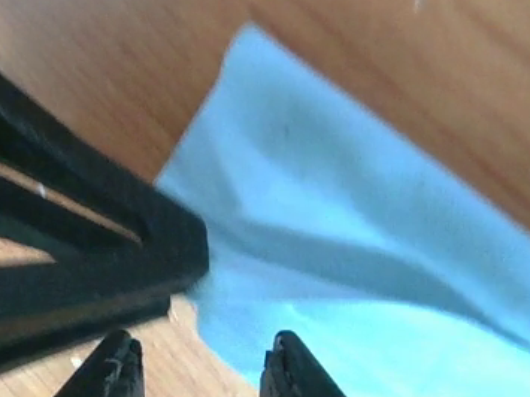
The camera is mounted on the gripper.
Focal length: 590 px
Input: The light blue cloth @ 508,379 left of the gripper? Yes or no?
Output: no
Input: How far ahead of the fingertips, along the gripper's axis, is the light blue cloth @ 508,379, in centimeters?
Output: 0.9
